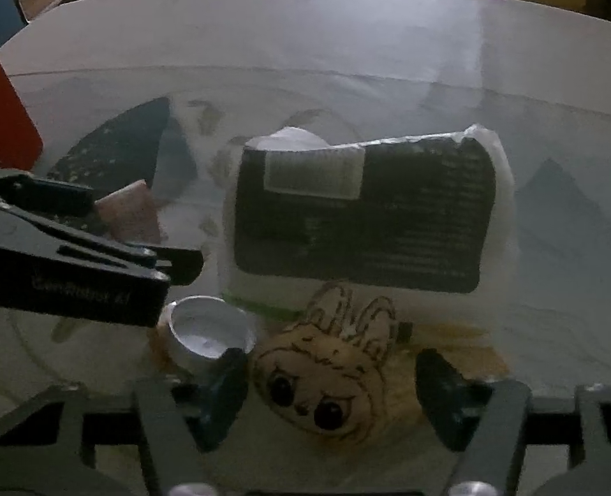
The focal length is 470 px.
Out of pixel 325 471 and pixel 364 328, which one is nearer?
pixel 364 328

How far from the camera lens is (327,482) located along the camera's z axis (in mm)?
180

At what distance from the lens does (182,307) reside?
20.9cm

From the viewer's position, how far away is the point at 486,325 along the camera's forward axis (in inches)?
6.81

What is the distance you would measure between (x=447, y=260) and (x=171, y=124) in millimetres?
238

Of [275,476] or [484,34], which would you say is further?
[484,34]

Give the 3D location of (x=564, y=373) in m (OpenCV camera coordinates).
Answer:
(0.119, 0.058, 0.192)

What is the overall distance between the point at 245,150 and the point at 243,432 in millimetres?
119

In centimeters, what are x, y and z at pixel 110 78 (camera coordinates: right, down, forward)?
(-17.7, -15.2, 38.6)

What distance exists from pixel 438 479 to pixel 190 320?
12.6 centimetres

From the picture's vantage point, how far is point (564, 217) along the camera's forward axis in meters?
0.243

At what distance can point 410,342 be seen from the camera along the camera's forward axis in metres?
0.177

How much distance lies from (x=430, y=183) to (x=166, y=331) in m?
0.128

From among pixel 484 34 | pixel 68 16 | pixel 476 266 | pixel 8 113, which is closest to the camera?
pixel 476 266

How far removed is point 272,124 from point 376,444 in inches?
8.44

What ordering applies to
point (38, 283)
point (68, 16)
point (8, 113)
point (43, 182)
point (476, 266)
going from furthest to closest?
point (68, 16), point (8, 113), point (43, 182), point (476, 266), point (38, 283)

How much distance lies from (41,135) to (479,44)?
0.374 m

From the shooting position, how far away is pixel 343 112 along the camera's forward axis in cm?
31.3

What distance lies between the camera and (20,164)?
313 mm

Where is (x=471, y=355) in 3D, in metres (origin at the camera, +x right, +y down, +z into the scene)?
(0.065, 0.042, 0.177)

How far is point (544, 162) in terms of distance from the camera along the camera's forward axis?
0.270 meters

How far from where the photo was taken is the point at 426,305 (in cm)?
17.2

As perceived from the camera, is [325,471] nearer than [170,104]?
Yes
